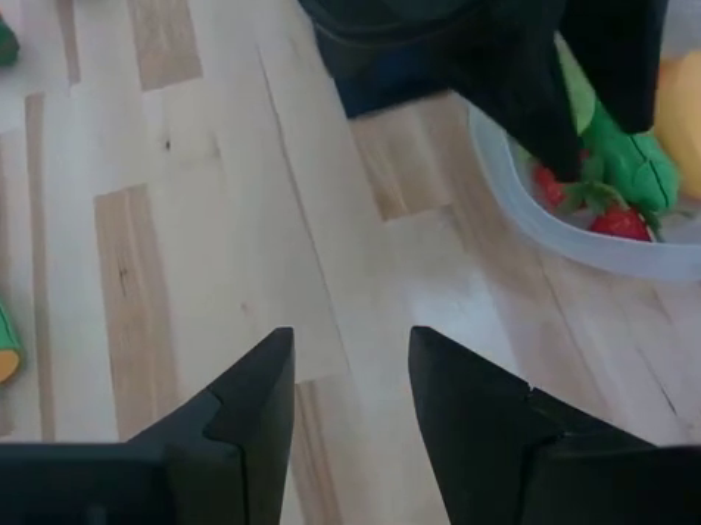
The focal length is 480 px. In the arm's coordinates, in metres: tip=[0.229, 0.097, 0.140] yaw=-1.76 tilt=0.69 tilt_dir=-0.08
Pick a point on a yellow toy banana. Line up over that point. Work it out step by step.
Yellow toy banana: pixel (691, 133)
Spot straight below the gripper: (355, 392)
Gap right in the image ≈ 0.187 m
Gap up in the image ≈ 0.131 m
Image right, in the arm's axes = (cos(yaw), sin(yaw)) = (cos(-1.76), sin(-1.76)) = (-0.188, -0.982)
Image up, in the arm's axes = (-sin(yaw), cos(yaw)) = (0.982, -0.188)
Move = gap right × image right + gap up × image up = 0.187 × (-0.188, -0.982) + 0.131 × (0.982, -0.188) = (0.093, -0.208) m
New position = tip + move = (0.229, 0.097) + (0.093, -0.208) = (0.322, -0.111) m
Distance to move = √(0.093² + (-0.208)²) = 0.228 m
Already lined up (within 0.02 m)? 0.228 ≥ 0.02, so no
